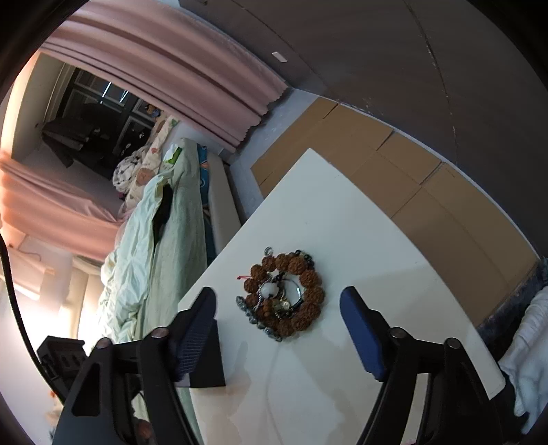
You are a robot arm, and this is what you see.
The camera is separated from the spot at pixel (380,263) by 17 centimeters.
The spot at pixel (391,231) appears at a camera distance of 17 centimeters.
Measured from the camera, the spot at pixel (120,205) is 190 centimeters away.
